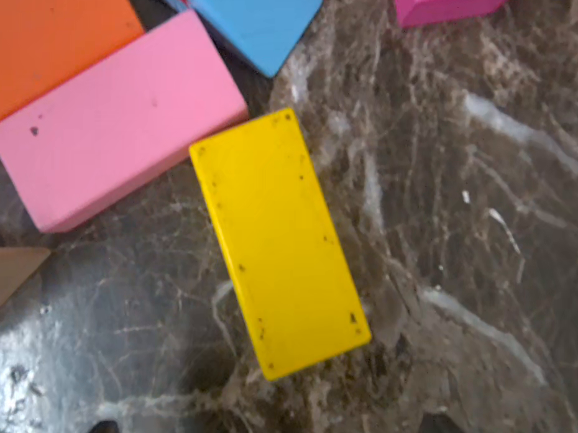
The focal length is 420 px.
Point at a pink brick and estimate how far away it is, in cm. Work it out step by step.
Location: (117, 122)
Opposite edges: (15, 188), (223, 62)
Apparent size = √((223 − 15)² + (188 − 62)²) = 243 px
Physical size ≈ 6.0 cm
Depth = focal length × physical size ÷ apparent size = 420 × 6.0 ÷ 243 = 10.4 cm
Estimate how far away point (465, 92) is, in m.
0.122
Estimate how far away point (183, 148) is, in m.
0.108
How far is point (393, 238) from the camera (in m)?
0.120
